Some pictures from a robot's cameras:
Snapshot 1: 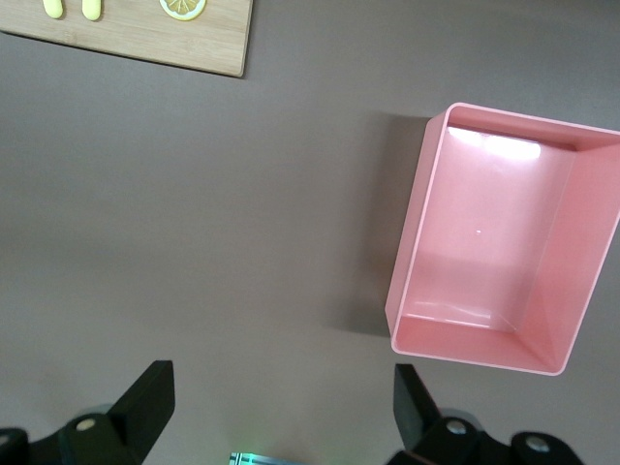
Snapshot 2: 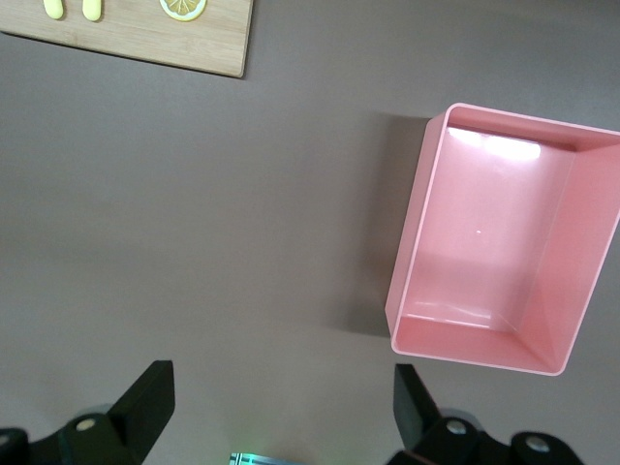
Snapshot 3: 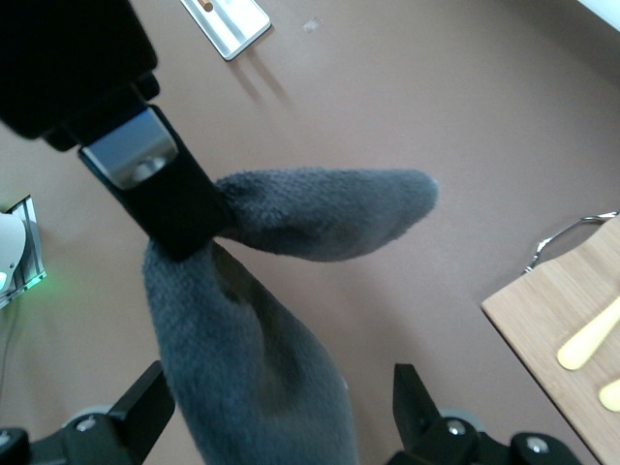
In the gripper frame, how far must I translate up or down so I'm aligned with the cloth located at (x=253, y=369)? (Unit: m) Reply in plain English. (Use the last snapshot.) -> 0.019 meters up relative to the gripper axis.
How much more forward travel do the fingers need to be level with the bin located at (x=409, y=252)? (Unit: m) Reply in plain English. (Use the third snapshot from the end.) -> About 0.319 meters, forward only.
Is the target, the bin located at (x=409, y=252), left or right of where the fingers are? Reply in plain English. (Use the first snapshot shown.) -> Pretty sure it's right.
